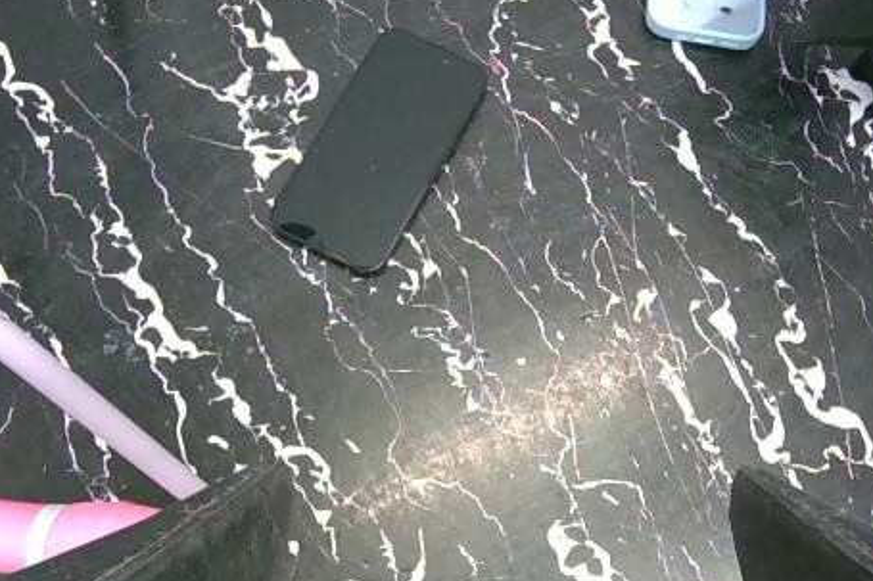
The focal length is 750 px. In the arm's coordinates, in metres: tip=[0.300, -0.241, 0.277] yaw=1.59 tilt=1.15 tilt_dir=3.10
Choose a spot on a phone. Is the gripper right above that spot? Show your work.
Phone: at (352, 196)
Going straight down, the gripper lands at: (451, 558)
Offset right in the picture: about -0.061 m
Offset up in the picture: about 0.198 m
Picture right, in the arm's axes = (cos(yaw), sin(yaw)) = (cos(1.59), sin(1.59)) = (-0.019, 1.000)
Picture up, in the arm's axes = (-sin(yaw), cos(yaw)) = (-1.000, -0.019)
Move = offset right * picture right + offset up * picture up = -0.061 * (-0.019, 1.000) + 0.198 * (-1.000, -0.019) = (-0.197, -0.065) m
Target = tip + move = (0.300, -0.241) + (-0.197, -0.065) = (0.103, -0.306) m
Distance to move = sqrt((-0.197)^2 + (-0.065)^2) = 0.207 m
Lined up (within 0.02 m)? 0.207 >= 0.02, so no
